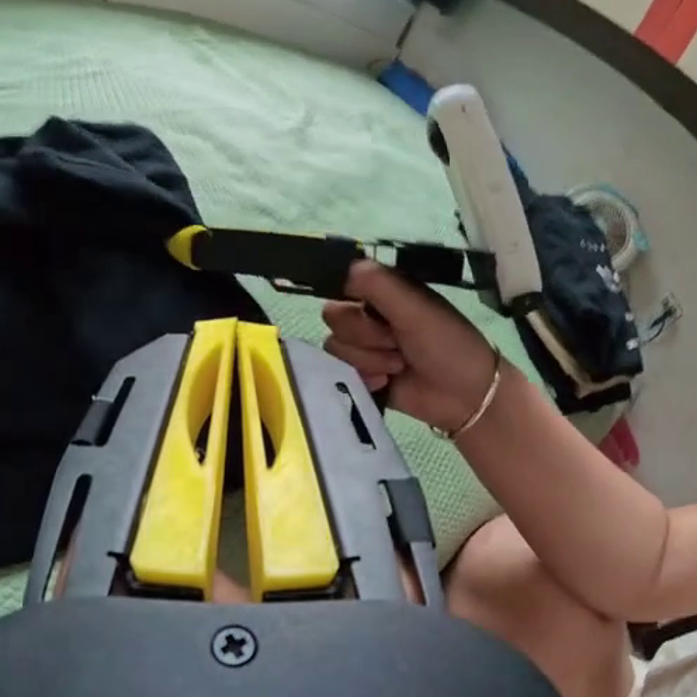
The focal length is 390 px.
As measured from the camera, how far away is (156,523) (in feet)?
0.203

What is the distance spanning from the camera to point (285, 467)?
0.259 feet

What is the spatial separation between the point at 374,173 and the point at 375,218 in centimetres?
15.4

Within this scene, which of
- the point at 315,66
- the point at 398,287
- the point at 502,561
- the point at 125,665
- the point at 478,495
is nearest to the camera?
the point at 125,665

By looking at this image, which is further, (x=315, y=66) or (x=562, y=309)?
(x=315, y=66)

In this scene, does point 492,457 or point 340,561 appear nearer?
point 340,561

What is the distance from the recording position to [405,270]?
20.4 centimetres

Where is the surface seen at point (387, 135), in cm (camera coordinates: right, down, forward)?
(10.8, -47.5, 83.6)

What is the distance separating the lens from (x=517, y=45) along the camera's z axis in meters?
1.157

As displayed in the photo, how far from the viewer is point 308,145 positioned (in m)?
0.567

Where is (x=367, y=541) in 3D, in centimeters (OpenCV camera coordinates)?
(0.5, 3.5, 6.9)

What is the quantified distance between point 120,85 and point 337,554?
632mm

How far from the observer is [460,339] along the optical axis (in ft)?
0.686

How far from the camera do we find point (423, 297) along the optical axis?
0.202 meters

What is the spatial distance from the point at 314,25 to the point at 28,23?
102.4 cm

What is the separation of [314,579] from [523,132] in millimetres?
1559

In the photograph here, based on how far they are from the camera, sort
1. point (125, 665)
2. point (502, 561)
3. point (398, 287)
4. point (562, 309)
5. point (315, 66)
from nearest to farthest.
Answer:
point (125, 665) < point (398, 287) < point (502, 561) < point (562, 309) < point (315, 66)

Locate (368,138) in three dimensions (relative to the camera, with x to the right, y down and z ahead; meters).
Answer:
(0.060, -0.424, 0.755)

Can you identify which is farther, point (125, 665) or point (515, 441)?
point (515, 441)

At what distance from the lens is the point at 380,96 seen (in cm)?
115.3

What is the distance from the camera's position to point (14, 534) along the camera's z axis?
0.128 m

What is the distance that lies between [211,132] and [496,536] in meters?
0.542

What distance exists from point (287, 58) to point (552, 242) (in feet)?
3.032
